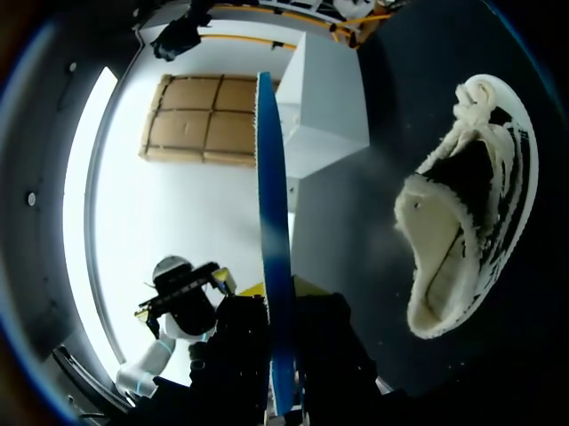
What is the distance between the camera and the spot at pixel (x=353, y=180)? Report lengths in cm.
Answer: 36.1 cm
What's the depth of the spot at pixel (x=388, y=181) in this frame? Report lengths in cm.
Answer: 26.3 cm
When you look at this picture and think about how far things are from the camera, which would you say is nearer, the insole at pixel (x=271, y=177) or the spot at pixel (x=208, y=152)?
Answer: the insole at pixel (x=271, y=177)
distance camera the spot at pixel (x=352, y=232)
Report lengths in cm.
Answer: 34.9 cm
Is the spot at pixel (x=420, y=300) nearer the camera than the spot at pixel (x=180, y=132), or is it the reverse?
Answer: the spot at pixel (x=420, y=300)
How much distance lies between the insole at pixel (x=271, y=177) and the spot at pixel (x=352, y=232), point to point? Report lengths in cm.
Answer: 31.0 cm
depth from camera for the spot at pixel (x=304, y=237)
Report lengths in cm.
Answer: 59.2 cm
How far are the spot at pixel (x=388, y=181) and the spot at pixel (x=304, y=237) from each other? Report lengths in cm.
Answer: 36.8 cm
